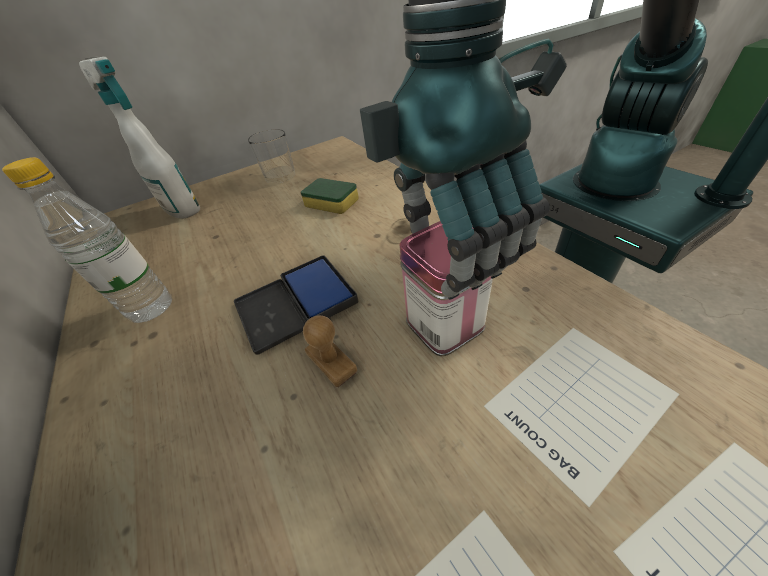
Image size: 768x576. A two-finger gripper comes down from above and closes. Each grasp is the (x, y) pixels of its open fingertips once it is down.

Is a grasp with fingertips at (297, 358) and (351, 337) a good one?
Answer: Yes

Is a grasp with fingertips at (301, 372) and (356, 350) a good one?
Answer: No

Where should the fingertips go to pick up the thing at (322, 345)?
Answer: [[301, 356], [342, 326]]

